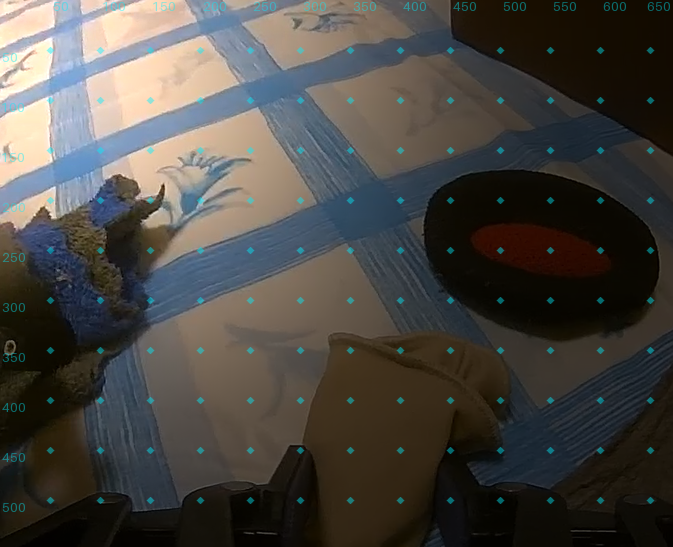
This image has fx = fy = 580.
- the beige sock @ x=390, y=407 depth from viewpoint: 5.5 inches.
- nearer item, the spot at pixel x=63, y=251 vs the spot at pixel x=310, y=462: The spot at pixel x=310, y=462.
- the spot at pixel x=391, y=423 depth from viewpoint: 5.3 inches.
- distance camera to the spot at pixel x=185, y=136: 11.4 inches.
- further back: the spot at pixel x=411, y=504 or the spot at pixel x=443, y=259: The spot at pixel x=443, y=259.
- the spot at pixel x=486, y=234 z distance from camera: 8.2 inches.
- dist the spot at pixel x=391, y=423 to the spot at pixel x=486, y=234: 3.9 inches.
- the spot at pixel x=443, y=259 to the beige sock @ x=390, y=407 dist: 3.1 inches.
